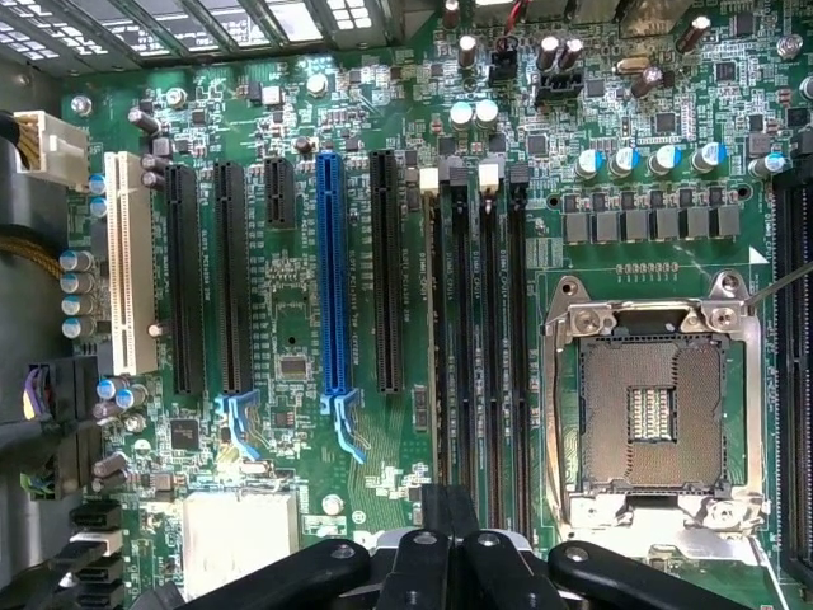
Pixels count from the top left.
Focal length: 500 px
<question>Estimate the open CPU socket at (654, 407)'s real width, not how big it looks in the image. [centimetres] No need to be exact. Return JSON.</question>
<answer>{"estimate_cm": 8}</answer>
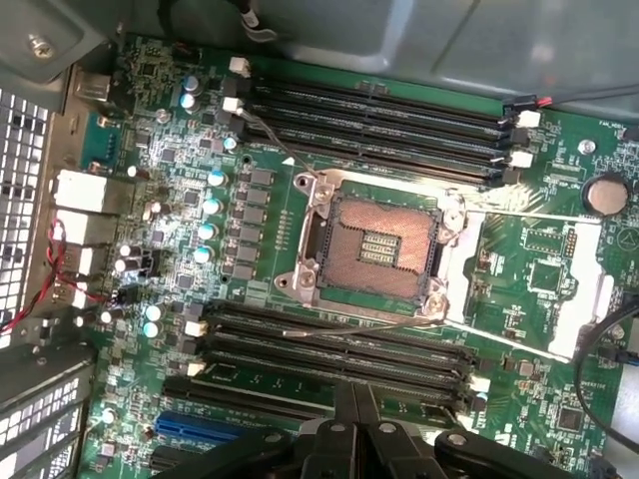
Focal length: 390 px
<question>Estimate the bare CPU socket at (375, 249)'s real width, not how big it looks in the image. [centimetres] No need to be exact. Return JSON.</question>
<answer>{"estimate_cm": 6}</answer>
